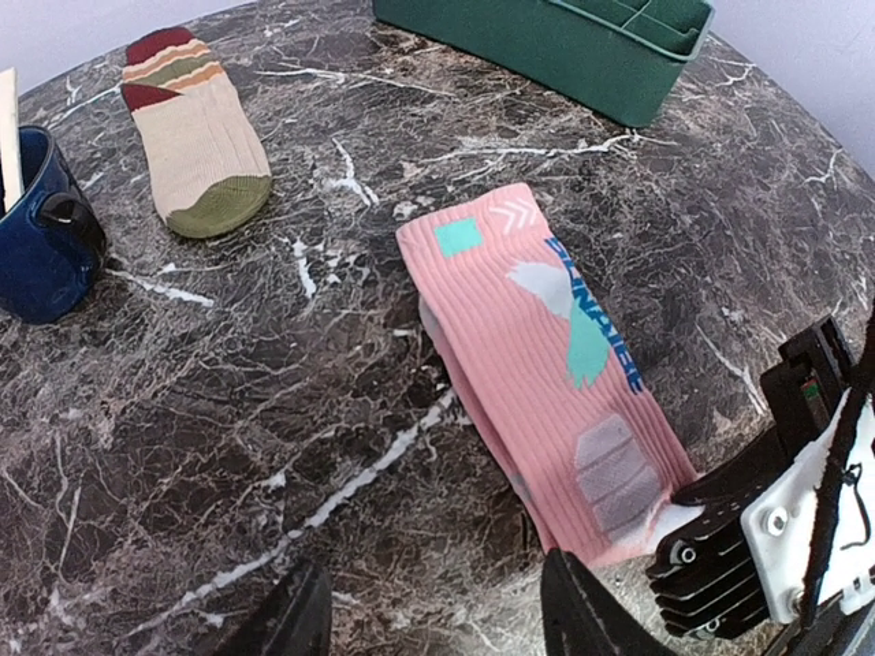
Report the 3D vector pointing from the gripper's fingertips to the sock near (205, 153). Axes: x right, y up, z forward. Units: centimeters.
(-15.1, 17.1, 18.9)

